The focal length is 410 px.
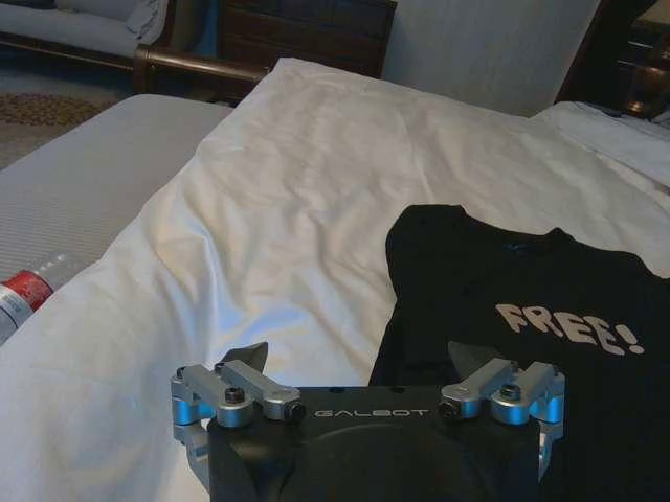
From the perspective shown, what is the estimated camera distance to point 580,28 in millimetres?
3191

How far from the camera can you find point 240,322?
1.297 ft

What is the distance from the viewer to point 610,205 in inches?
32.49

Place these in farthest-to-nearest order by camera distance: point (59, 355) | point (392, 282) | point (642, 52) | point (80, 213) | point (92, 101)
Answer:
point (642, 52), point (92, 101), point (80, 213), point (392, 282), point (59, 355)

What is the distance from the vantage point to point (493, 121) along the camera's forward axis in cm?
135.2

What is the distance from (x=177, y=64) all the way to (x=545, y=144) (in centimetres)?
128.6

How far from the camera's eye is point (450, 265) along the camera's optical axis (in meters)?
0.524

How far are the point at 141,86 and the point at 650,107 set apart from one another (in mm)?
2544

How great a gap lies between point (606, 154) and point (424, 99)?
1.957 ft

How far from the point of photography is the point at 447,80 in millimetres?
3398

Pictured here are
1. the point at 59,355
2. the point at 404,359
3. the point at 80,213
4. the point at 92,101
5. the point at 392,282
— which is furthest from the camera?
the point at 92,101

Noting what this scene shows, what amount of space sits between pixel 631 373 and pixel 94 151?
1.159 m

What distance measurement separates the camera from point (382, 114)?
1075 mm

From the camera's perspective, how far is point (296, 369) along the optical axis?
0.349 m

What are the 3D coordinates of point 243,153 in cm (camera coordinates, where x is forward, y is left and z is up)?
(71.2, 16.1, 17.9)

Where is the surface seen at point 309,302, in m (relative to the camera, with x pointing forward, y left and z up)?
(0.410, 0.027, -0.046)

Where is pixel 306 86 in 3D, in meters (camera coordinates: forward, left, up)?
(1.242, 0.092, 0.514)

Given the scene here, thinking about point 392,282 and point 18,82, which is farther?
point 18,82

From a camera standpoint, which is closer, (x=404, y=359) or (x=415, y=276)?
(x=404, y=359)

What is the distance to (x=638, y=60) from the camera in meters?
3.029

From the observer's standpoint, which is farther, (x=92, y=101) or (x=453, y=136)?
(x=92, y=101)

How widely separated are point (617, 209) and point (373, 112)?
0.605 metres

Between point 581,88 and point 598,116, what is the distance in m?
2.235
